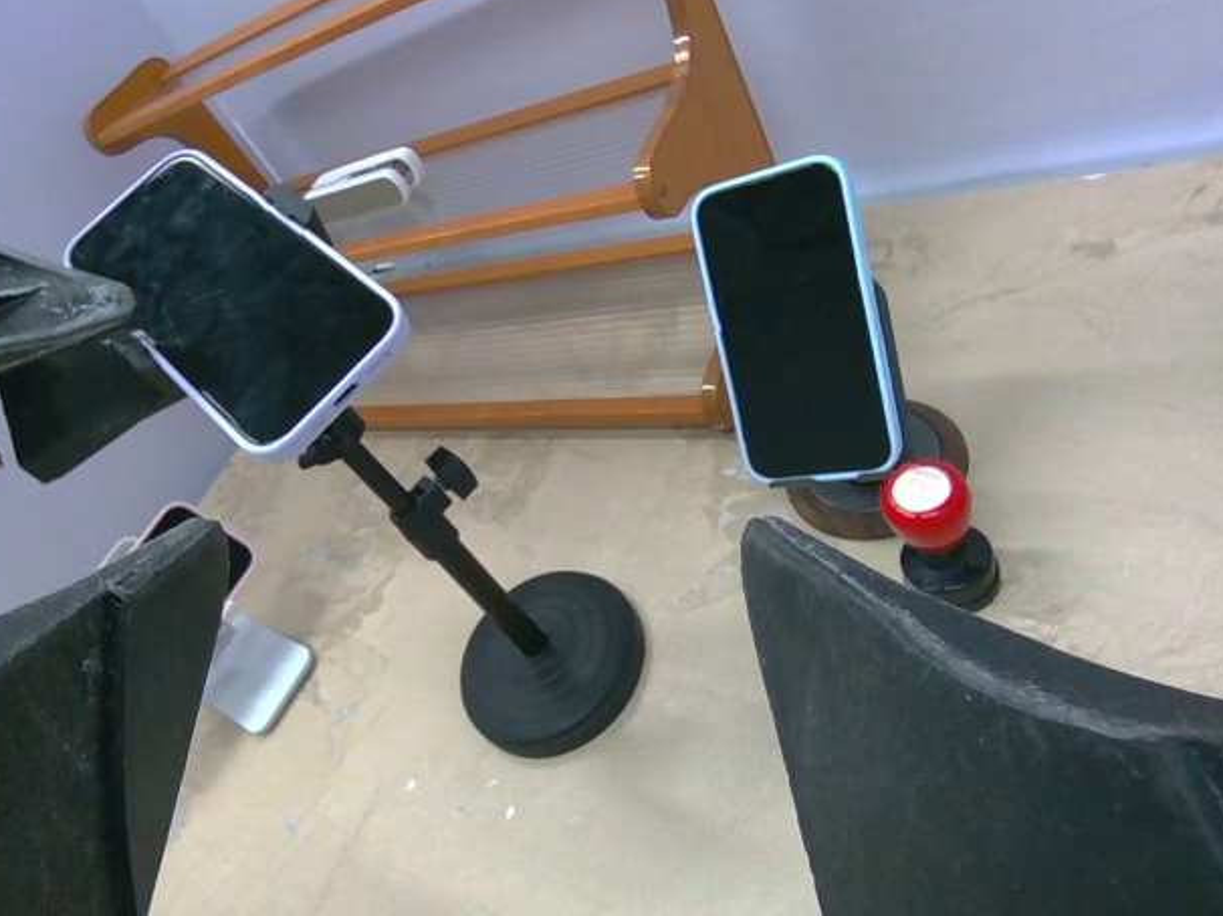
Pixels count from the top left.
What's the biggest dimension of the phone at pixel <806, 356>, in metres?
0.150 meters.

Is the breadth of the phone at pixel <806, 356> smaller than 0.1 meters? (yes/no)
Yes.

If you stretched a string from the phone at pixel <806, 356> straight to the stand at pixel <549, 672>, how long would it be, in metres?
0.214 meters.

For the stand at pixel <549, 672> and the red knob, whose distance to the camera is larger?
The stand.

